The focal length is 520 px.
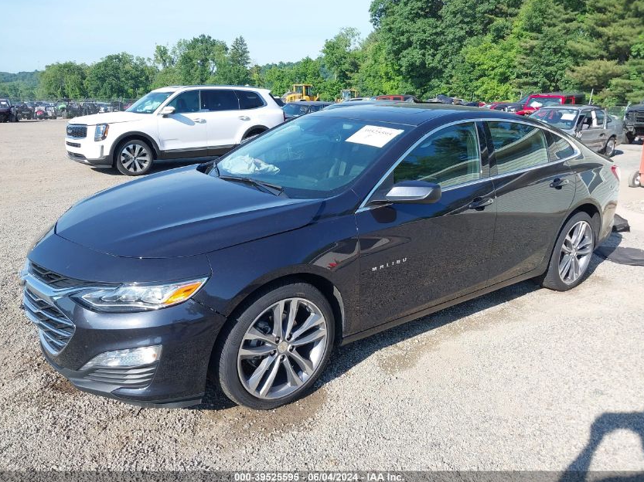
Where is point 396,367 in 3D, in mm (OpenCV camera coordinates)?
(508, 856, 3509)

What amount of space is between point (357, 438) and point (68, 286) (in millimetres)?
1713

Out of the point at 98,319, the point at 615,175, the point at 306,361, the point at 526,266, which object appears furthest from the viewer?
the point at 615,175

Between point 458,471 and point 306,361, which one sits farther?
point 306,361

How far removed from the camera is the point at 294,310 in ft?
9.65

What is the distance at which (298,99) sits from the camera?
54251 mm

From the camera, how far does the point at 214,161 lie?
4.42 metres

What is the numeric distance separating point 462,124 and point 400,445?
7.56 feet

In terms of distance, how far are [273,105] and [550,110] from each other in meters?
8.09

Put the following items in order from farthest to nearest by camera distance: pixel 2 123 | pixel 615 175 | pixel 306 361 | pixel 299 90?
1. pixel 299 90
2. pixel 2 123
3. pixel 615 175
4. pixel 306 361

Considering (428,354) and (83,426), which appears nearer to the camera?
(83,426)

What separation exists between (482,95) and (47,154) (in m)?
44.1

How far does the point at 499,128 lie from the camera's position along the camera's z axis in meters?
4.04

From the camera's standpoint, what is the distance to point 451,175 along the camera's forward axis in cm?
369

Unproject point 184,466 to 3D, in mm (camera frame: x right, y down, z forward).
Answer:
(-683, 1123, 2576)

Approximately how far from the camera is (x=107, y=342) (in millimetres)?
2532

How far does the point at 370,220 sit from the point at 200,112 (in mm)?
9182

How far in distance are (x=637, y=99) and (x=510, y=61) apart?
1461 centimetres

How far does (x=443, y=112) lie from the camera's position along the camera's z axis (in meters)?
3.86

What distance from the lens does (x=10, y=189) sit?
9.30 m

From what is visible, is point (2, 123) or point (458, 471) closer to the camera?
point (458, 471)

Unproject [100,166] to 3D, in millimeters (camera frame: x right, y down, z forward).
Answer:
(-4613, -1552, 10769)

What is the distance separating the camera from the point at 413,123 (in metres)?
3.64
